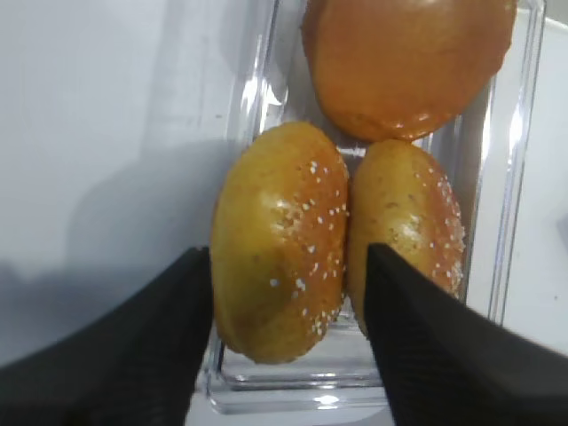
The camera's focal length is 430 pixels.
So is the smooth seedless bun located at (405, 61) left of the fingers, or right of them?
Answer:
Right
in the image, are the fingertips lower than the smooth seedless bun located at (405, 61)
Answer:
Yes
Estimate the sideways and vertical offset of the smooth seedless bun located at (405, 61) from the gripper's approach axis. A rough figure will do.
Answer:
Right: 2 in, then up: 2 in
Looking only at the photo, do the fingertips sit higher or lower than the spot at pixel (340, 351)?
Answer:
Higher
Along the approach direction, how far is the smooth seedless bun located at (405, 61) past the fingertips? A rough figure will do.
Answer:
4 in
